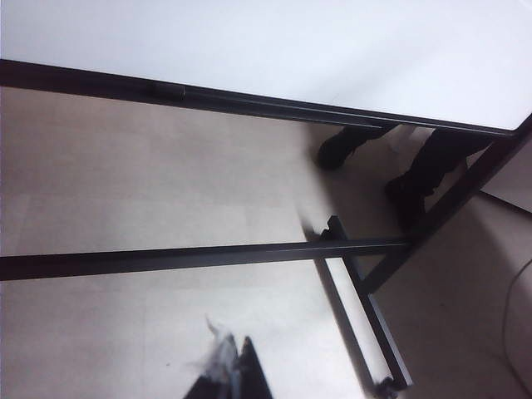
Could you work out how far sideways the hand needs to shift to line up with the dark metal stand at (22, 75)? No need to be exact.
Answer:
Left: 24 centimetres.
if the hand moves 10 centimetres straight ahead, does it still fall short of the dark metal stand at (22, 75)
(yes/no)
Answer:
Yes.
